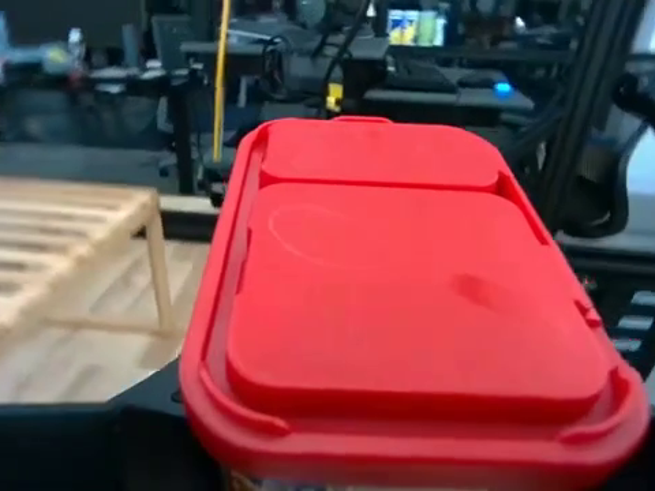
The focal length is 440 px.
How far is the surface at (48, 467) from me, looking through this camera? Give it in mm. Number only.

33

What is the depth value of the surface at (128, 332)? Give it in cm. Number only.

52.6

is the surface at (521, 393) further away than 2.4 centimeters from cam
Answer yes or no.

Yes.

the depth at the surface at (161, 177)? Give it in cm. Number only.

276.1

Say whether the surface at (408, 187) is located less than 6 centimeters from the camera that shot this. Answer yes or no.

No.

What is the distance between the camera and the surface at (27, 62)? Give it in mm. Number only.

1832

